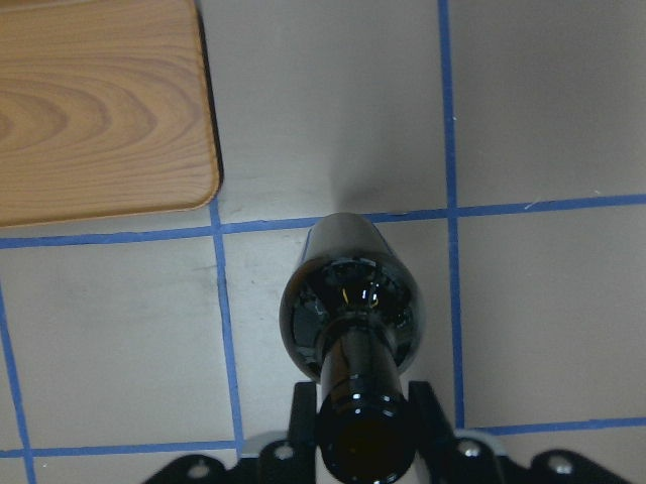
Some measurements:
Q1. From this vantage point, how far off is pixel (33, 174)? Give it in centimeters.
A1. roughly 47.7 centimeters

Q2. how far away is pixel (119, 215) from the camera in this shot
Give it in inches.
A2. roughly 18.8 inches

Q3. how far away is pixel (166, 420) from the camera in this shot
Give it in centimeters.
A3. roughly 51.3 centimeters

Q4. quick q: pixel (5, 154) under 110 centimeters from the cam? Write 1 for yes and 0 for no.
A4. 1

